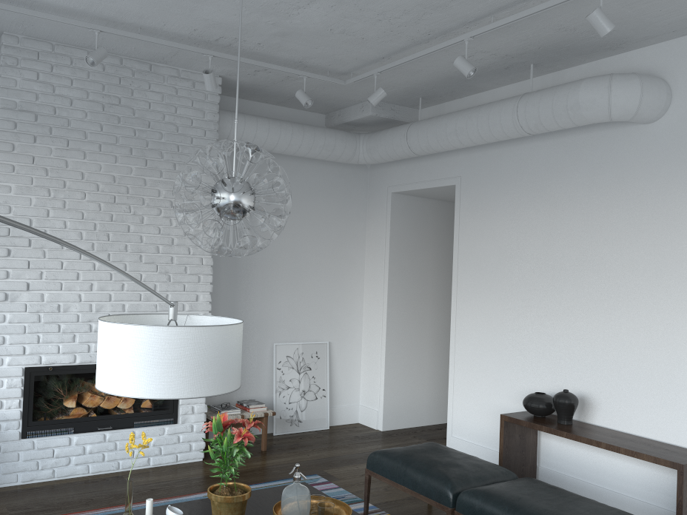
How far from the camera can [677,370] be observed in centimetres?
420

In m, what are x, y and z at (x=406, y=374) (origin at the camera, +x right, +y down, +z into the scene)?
(0.65, 1.22, 6.88)

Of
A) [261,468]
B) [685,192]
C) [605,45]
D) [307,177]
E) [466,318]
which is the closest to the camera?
[685,192]

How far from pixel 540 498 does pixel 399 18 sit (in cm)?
292

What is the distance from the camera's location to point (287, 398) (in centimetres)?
647

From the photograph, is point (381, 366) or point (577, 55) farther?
point (381, 366)

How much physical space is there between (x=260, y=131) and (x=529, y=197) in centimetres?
238

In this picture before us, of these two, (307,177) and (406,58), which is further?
(307,177)

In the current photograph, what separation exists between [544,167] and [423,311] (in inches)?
93.1

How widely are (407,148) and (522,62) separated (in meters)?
1.35

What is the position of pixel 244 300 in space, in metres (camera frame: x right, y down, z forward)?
(-0.95, 0.41, 6.28)

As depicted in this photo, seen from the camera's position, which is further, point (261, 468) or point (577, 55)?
point (261, 468)

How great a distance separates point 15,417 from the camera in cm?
463

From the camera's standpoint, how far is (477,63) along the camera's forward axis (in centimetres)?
495

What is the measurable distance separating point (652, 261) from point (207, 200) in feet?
10.0

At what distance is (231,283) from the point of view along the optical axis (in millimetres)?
6202

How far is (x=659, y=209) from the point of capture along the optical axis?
4.35 m

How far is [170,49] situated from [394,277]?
3.18m

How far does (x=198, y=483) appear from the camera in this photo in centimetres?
488

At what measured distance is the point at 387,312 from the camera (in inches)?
265

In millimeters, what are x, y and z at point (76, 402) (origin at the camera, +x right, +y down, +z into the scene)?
(-2000, 1090, 4886)

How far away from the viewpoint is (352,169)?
6.97 meters

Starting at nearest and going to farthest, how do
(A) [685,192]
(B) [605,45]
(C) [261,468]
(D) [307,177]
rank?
(A) [685,192] → (B) [605,45] → (C) [261,468] → (D) [307,177]
